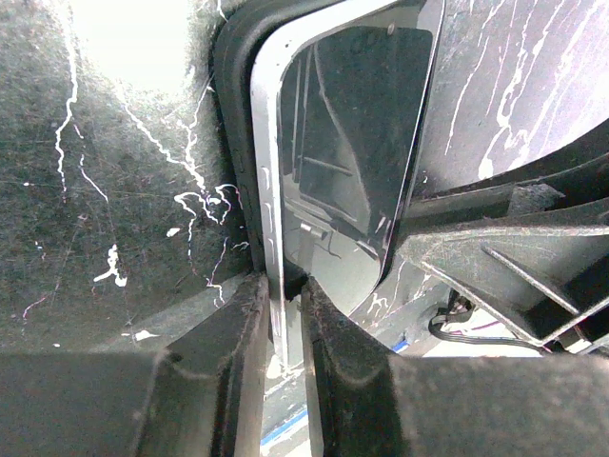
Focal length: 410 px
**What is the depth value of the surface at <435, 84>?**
165 mm

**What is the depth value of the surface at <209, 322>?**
96 mm

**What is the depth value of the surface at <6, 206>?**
86 mm

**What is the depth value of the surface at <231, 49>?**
95 mm

